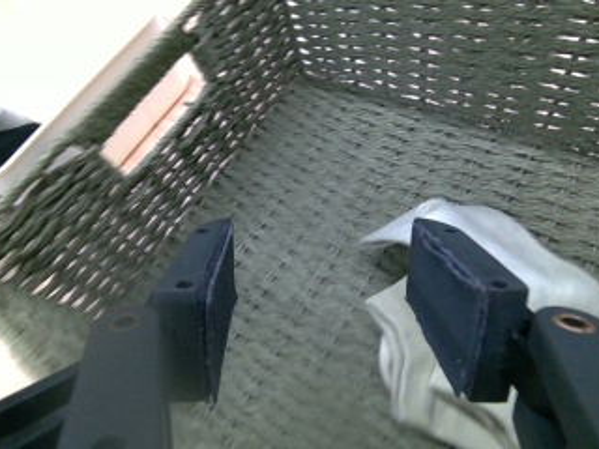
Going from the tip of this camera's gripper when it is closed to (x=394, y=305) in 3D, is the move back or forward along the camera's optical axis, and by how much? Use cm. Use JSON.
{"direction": "forward", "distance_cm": 10.4}

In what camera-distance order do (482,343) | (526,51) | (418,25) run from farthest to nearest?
(418,25), (526,51), (482,343)

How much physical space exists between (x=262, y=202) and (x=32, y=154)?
0.166 metres

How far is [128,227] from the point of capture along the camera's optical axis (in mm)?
254

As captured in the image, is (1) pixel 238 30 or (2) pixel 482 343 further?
(1) pixel 238 30

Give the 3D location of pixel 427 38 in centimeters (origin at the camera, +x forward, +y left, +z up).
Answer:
(24.7, -7.7, 11.3)

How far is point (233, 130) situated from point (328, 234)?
0.355 ft

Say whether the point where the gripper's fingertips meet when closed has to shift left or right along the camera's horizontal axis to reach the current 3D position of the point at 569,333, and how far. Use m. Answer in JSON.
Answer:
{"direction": "right", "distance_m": 0.038}

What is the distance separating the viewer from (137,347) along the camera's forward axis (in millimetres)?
61

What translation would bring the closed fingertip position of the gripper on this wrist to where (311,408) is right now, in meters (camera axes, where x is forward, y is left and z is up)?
(0.105, -0.001, -0.092)

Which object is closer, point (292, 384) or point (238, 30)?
point (292, 384)

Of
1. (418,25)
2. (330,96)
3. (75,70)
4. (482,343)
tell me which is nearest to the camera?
(482,343)

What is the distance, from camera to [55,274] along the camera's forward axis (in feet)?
0.735

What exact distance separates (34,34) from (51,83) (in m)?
0.077

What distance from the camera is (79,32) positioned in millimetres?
437

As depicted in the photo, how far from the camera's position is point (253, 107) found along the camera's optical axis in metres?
0.306

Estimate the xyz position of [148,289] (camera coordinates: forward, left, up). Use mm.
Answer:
(276, 104, -44)

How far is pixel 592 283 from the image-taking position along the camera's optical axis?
190mm

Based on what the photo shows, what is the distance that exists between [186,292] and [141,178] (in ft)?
0.643

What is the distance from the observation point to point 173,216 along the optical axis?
0.283m

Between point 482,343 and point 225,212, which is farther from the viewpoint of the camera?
point 225,212

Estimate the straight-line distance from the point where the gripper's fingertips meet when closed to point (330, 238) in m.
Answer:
0.150

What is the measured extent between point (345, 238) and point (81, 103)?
217mm

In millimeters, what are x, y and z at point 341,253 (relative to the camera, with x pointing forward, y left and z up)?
(255, -26, -18)

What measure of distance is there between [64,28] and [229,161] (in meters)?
0.302

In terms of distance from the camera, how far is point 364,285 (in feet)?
0.794

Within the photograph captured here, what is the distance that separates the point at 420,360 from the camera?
0.645 feet
